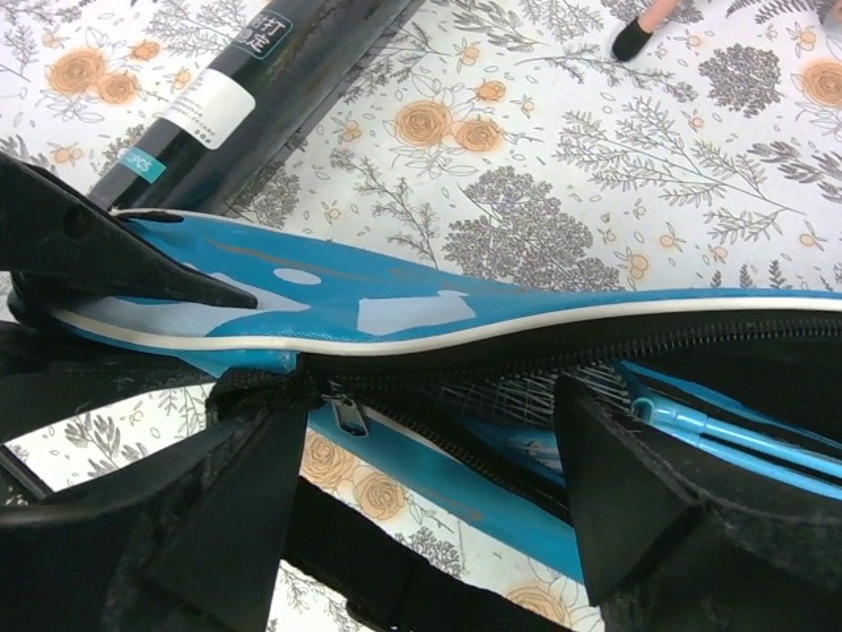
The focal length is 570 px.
The black tube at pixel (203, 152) has a depth from the camera of 13.4 inches.
Compared with the fingertips, the black tube sits off to the side by 5.4 inches to the left.
